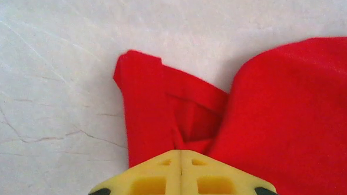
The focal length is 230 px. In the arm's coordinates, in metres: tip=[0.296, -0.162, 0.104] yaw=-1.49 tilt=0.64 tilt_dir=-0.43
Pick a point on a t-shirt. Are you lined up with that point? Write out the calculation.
T-shirt: pixel (289, 122)
Going straight down, the gripper lands at: (148, 138)
Gap right in the image ~ 0.109 m
Gap up in the image ~ 0.006 m
Image right, in the arm's axes = (cos(yaw), sin(yaw)) = (cos(-1.49), sin(-1.49)) = (0.081, -0.997)
Image up, in the arm's axes = (-sin(yaw), cos(yaw)) = (0.997, 0.081)
Move = gap right * image right + gap up * image up = 0.109 * (0.081, -0.997) + 0.006 * (0.997, 0.081) = (0.015, -0.108) m
New position = tip + move = (0.296, -0.162) + (0.015, -0.108) = (0.311, -0.270) m
Length of the move = sqrt(0.015**2 + (-0.108)**2) = 0.109 m
Lined up (within 0.02 m)? 0.109 >= 0.02, so no
